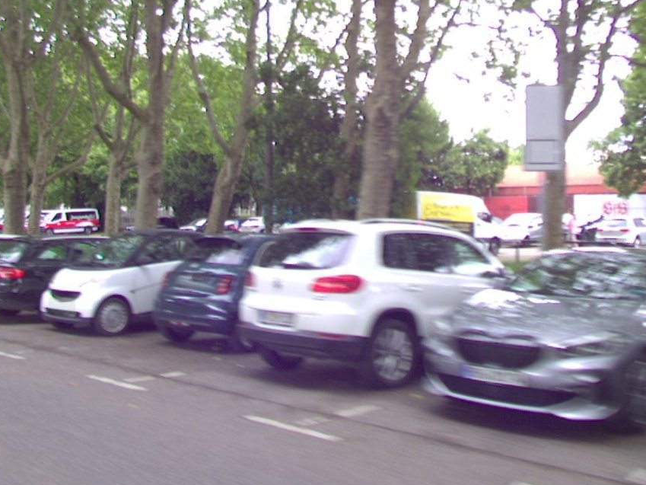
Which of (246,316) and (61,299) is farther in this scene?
(61,299)

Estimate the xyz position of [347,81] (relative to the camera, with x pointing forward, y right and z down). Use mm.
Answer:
(23367, 762, -4881)

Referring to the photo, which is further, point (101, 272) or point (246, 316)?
point (101, 272)

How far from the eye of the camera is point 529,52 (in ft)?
86.5

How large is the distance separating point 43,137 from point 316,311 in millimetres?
33772

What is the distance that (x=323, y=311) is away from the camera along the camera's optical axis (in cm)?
715

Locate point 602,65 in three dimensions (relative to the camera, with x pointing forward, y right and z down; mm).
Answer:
(19955, 7553, -4636)

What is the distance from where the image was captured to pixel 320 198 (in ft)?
76.4

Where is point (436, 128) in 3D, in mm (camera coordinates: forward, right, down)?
(24486, 3717, -3626)

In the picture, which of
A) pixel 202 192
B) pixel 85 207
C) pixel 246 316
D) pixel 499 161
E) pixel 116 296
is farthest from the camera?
pixel 85 207

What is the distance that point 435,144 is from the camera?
24187mm

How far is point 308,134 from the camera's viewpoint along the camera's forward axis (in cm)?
2406

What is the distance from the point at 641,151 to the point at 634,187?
364 centimetres

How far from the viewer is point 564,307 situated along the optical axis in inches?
246

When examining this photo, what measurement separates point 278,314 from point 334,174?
53.0ft

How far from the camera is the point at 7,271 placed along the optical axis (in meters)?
12.3

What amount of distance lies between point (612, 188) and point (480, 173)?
9.80 m

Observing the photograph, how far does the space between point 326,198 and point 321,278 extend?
53.4 ft

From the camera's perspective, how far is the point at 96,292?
11.0 m

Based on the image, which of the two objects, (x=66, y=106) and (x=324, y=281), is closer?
(x=324, y=281)

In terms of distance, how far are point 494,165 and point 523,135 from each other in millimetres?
35518

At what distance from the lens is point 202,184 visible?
2356 inches

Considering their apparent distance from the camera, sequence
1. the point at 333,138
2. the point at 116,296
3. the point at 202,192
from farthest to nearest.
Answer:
the point at 202,192, the point at 333,138, the point at 116,296
